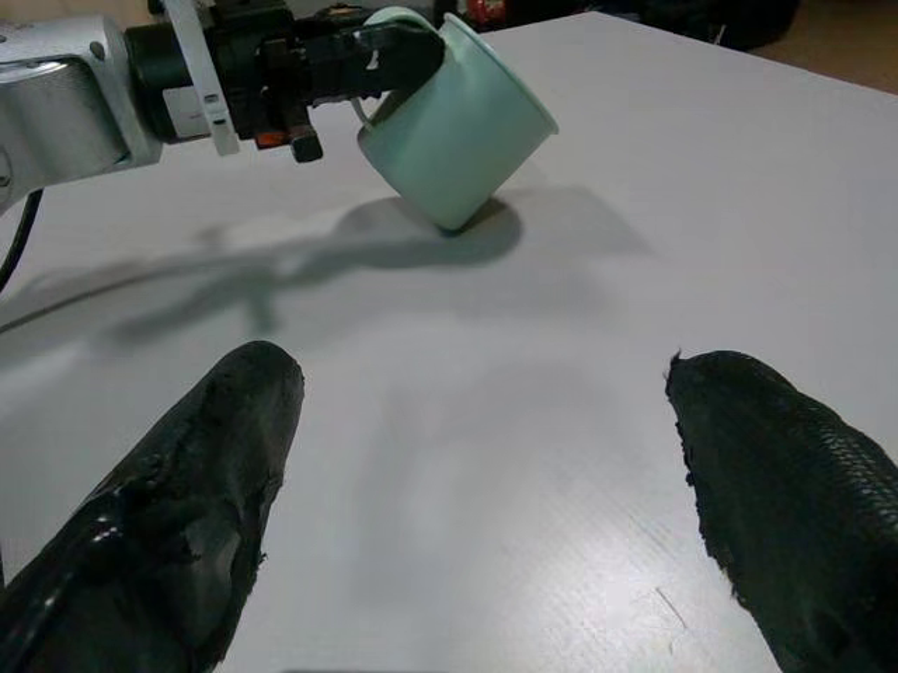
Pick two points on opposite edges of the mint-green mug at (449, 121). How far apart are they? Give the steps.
Physical size ~ 8.4 cm
Endpoints: (389, 182), (505, 66)
Apparent size = sqrt((505 - 389)**2 + (182 - 66)**2) = 164 px
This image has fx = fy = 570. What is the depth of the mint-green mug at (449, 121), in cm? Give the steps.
Distance from the camera = focal length * physical size / apparent size = 570 * 8.4 / 164 = 29.2 cm
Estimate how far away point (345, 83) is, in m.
0.265
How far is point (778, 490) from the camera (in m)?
0.070
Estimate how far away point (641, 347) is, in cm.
28.1
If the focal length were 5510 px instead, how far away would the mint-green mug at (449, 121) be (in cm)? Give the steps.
Distance from the camera = focal length * physical size / apparent size = 5510 * 8.4 / 164 = 282.2 cm
